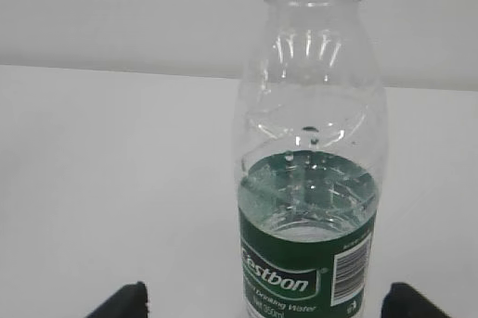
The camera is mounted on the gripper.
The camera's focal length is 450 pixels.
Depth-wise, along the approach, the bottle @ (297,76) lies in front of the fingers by 38.8 centimetres.
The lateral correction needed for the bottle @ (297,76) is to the right.
